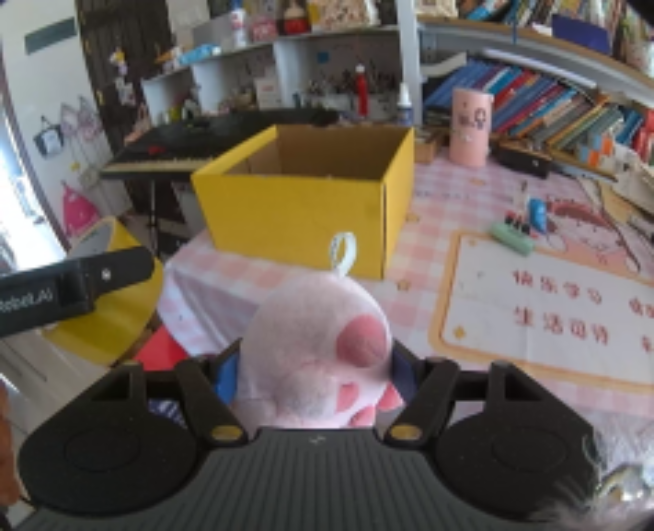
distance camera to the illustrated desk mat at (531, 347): 24.0 cm
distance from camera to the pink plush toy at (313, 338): 10.5 cm
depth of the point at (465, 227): 39.7 cm
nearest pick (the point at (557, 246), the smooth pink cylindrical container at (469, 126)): the point at (557, 246)
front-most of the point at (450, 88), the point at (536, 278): the point at (536, 278)
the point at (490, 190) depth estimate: 47.6 cm
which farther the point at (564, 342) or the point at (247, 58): the point at (247, 58)
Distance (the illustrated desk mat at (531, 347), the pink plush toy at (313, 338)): 25.9 cm
